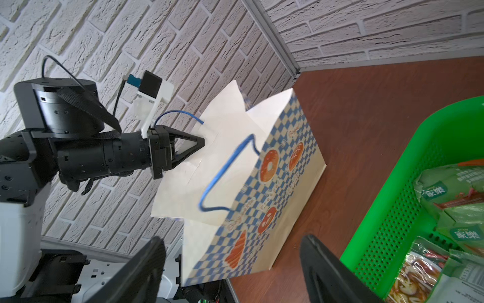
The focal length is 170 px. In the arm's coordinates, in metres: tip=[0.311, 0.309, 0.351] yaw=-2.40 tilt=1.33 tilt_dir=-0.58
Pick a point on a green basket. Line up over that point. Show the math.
Green basket: at (400, 218)
Going straight down, the gripper lands at: (384, 297)
Offset right in the picture ≈ 0.074 m
Offset up in the picture ≈ 0.080 m
Picture right, in the arm's axes = (cos(yaw), sin(yaw)) = (cos(-2.40), sin(-2.40)) = (-0.737, -0.675)
Picture up, in the arm's axes = (-sin(yaw), cos(yaw)) = (0.675, -0.737)
Move = offset right × picture right + offset up × picture up = 0.074 × (-0.737, -0.675) + 0.080 × (0.675, -0.737) = (-0.001, -0.109) m
Goal = tip + move = (0.311, 0.309) + (-0.001, -0.109) = (0.310, 0.200) m
Distance to move = √((-0.001)² + (-0.109)²) = 0.109 m
Already lined up (within 0.02 m)? 0.109 ≥ 0.02, so no
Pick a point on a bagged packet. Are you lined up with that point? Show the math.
Bagged packet: at (426, 259)
Going straight down, the gripper lands at: (384, 297)
Offset right in the picture ≈ 0.074 m
Offset up in the picture ≈ 0.035 m
Picture right, in the arm's axes = (cos(yaw), sin(yaw)) = (cos(-2.40), sin(-2.40)) = (-0.737, -0.675)
Picture up, in the arm's axes = (-sin(yaw), cos(yaw)) = (0.675, -0.737)
Move = offset right × picture right + offset up × picture up = 0.074 × (-0.737, -0.675) + 0.035 × (0.675, -0.737) = (-0.031, -0.076) m
Goal = tip + move = (0.311, 0.309) + (-0.031, -0.076) = (0.280, 0.233) m
Distance to move = √((-0.031)² + (-0.076)²) = 0.082 m
Lined up (within 0.02 m)? 0.082 ≥ 0.02, so no
